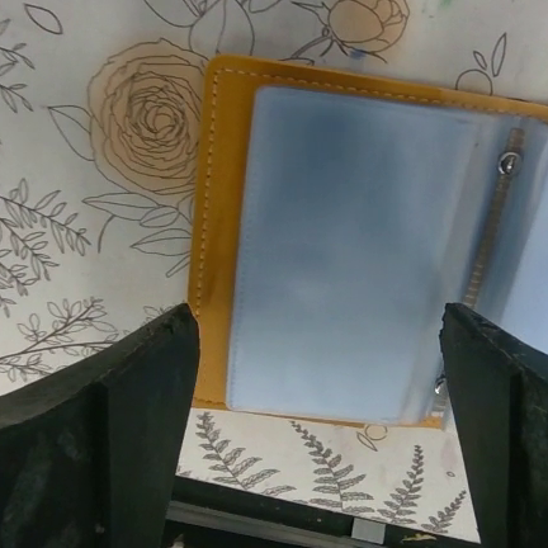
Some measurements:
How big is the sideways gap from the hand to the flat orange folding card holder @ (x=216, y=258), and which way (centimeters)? 3 left
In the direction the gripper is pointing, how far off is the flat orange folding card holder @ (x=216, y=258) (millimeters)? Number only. 13
